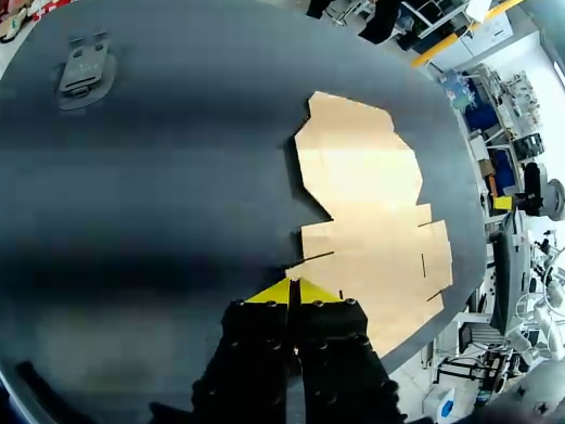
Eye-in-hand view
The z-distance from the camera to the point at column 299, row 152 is 25.6 cm.
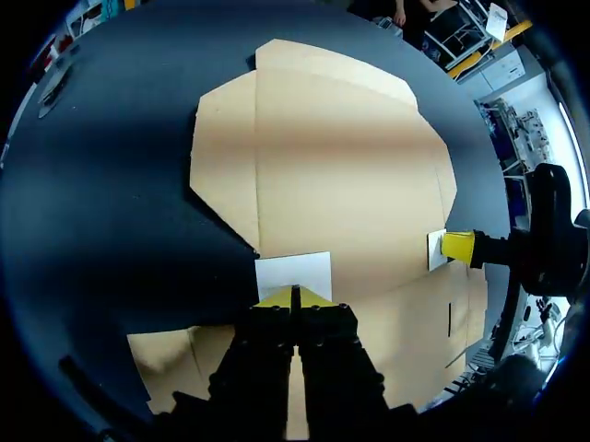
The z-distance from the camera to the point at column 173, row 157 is 9.4 cm.
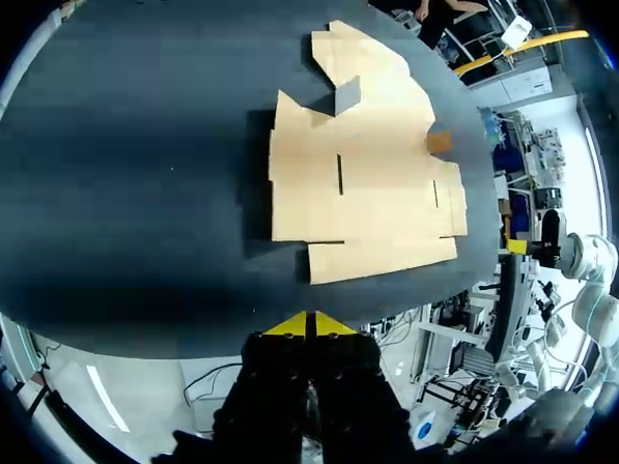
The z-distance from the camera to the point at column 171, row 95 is 14.0 cm.
